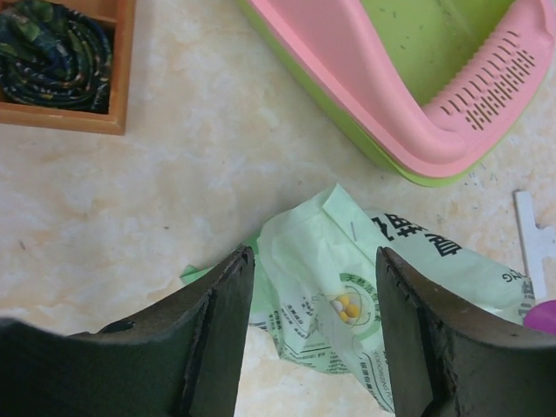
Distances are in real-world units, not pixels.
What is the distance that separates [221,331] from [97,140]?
32.9cm

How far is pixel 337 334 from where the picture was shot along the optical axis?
0.267 meters

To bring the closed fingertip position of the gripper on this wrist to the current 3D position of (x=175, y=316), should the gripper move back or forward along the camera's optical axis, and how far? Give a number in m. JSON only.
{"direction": "back", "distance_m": 0.066}

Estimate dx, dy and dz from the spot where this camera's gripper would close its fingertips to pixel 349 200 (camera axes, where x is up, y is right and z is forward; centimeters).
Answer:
(2.5, 3.1, 8.7)

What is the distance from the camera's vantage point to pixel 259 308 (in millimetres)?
338

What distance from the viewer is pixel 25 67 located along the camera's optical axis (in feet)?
0.999

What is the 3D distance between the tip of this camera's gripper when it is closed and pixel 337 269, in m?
0.091

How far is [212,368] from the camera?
92mm

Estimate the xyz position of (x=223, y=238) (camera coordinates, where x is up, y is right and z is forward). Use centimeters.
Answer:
(-3.1, -5.5, 39.5)

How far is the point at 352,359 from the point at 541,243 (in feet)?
1.233

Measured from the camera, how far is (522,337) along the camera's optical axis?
0.061m

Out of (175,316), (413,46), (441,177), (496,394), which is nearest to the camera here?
(496,394)

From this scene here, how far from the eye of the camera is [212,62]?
40.0 centimetres

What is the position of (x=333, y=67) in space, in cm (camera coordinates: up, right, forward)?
(12.4, 4.9, 32.6)

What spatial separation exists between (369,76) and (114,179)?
0.837 feet

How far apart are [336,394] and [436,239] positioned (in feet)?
0.779

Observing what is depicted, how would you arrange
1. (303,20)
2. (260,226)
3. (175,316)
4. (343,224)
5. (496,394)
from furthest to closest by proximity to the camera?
(260,226) > (303,20) > (343,224) > (175,316) > (496,394)

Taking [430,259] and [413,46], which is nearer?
[430,259]

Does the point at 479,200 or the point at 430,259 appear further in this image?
the point at 479,200

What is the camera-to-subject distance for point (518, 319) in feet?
0.774

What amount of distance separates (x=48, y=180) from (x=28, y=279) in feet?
0.296

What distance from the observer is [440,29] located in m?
0.464

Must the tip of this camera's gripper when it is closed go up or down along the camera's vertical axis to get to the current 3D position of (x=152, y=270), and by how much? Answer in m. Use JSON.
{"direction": "down", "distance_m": 0.041}

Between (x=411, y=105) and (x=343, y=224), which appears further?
(x=411, y=105)

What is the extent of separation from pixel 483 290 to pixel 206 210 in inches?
10.42

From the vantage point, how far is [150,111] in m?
0.385

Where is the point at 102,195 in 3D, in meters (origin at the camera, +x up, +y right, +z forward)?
(0.012, -0.164, 0.372)
